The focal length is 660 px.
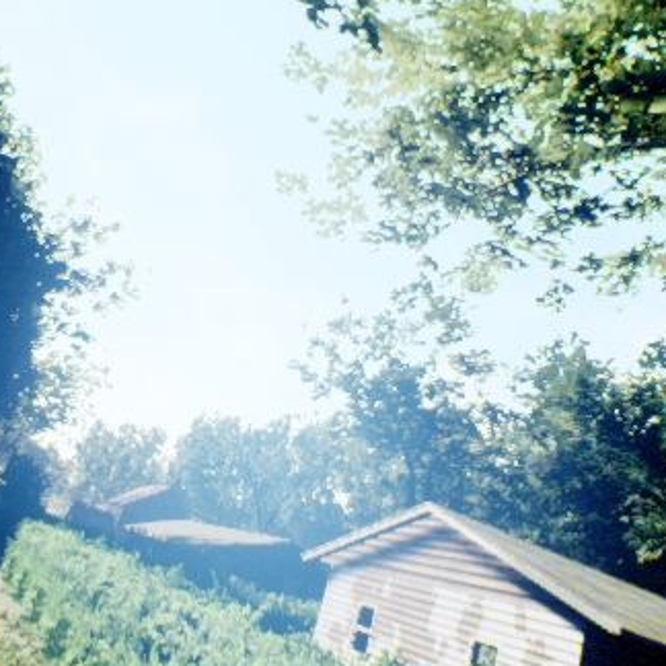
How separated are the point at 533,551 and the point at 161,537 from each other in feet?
121

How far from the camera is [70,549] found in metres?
15.6

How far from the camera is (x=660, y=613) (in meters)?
19.2

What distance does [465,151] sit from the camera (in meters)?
9.12

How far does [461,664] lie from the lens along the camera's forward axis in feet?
55.7

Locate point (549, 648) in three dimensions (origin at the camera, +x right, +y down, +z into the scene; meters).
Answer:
(4.67, 7.06, 15.29)

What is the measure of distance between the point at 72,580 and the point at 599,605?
1177 centimetres

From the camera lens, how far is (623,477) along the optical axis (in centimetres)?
6990

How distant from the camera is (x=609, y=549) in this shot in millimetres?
73452

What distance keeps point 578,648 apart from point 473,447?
3526 centimetres

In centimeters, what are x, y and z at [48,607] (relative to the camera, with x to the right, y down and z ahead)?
(-698, 672, 1492)

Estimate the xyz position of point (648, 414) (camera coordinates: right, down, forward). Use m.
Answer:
(31.00, 8.45, 71.94)

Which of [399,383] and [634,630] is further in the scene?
[399,383]

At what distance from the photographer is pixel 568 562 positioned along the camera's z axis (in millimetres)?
21295

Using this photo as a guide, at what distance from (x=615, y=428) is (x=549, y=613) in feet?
207

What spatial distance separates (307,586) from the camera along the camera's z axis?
43.6 meters

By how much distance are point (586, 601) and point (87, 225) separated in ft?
123

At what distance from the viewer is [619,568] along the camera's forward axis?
239ft

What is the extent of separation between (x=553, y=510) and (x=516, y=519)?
9.08 meters
